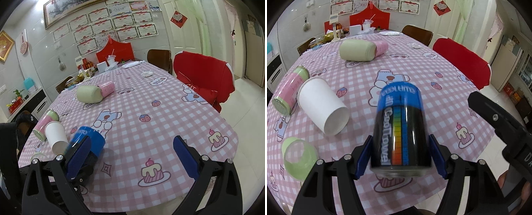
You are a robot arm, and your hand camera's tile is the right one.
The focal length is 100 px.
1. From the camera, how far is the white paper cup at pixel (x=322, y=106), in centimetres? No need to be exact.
Approximately 10 centimetres.
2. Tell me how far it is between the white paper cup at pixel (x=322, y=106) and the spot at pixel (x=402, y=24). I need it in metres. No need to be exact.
Approximately 1.39 metres.
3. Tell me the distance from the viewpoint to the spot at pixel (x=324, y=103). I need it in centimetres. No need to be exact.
Approximately 11 centimetres.
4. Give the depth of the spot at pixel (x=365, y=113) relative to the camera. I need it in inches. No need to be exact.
Approximately 7 inches.
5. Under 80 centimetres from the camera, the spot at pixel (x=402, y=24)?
No.
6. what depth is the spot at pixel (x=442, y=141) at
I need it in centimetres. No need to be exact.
Approximately 15 centimetres.
